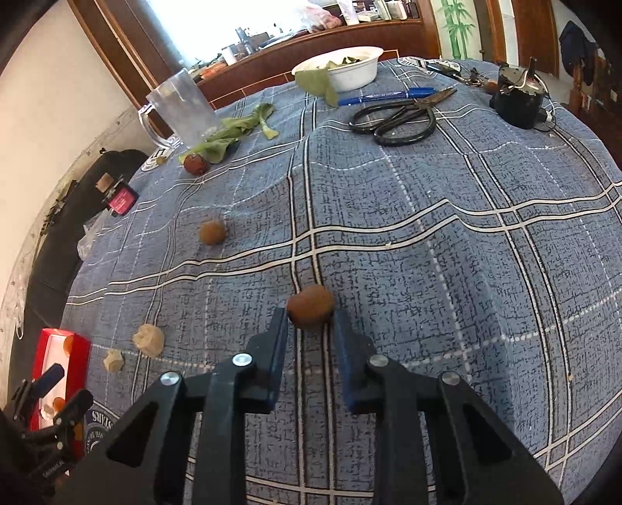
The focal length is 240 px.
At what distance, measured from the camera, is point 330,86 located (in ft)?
0.846

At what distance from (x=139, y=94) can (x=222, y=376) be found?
5.264ft

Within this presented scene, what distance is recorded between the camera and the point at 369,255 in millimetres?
140

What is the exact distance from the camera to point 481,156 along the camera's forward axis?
0.491 feet

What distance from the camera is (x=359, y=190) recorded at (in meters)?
0.175

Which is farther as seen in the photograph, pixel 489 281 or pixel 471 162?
pixel 471 162

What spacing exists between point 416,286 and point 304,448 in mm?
105

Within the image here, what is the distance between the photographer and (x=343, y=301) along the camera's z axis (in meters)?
0.129

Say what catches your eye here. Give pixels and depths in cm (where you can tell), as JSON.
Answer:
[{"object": "blue pen", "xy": [385, 95], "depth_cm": 24.2}, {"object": "blue plaid cloth", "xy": [428, 253], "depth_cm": 12.7}, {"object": "black motor", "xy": [519, 101]}]

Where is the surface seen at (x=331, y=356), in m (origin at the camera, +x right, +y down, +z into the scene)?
(0.012, 0.052, 0.116)

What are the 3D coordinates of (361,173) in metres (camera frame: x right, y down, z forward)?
(0.044, -0.068, 0.184)

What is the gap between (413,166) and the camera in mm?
166

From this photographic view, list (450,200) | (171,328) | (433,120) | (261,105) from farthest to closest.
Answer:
(261,105)
(433,120)
(171,328)
(450,200)

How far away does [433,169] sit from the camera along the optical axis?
0.158 m

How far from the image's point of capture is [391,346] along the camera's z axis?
0.108m

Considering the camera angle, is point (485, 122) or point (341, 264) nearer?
point (341, 264)

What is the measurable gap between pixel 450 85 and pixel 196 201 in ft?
1.232

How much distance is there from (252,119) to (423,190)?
0.288 meters
